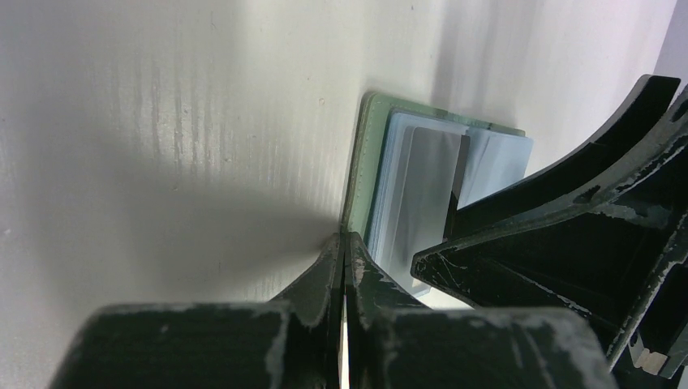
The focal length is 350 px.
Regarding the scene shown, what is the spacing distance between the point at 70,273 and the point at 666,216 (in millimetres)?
165

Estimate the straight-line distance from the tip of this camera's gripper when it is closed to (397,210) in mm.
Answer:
29

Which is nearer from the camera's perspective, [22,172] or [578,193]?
[22,172]

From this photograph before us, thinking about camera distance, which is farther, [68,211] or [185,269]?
[185,269]

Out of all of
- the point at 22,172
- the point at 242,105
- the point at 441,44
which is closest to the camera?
the point at 22,172

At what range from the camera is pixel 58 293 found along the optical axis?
0.086 meters

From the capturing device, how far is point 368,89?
0.139 meters

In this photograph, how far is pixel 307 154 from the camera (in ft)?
0.416

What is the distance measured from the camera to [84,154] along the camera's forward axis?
0.082 m

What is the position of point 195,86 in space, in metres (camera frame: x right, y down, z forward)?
(-0.042, -0.030, 0.095)

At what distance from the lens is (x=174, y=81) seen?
0.091 meters

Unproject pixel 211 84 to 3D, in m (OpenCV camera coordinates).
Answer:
(-0.039, -0.031, 0.098)

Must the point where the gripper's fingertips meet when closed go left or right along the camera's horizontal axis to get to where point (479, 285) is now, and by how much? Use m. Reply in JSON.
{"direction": "right", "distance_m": 0.056}

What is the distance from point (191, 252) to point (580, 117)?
377mm

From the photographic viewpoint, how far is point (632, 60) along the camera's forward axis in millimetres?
430

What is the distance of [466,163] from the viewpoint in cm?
19.4

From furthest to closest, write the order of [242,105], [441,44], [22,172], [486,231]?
[441,44], [486,231], [242,105], [22,172]

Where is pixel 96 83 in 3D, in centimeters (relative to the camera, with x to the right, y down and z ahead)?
(-5.8, -2.6, 8.0)

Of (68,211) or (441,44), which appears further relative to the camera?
(441,44)

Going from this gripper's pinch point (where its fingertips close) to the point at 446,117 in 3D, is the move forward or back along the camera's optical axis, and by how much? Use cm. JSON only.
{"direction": "forward", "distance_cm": 3.1}

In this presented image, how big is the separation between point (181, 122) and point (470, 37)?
148 mm

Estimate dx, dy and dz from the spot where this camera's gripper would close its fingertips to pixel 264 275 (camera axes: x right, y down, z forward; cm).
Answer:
(-2.9, 1.1, -2.1)

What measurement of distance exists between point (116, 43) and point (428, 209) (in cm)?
14.2

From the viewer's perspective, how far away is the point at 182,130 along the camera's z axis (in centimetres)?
9.6

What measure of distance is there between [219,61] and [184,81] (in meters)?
0.011

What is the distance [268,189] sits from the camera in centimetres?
12.0

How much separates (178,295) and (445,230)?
0.137 m
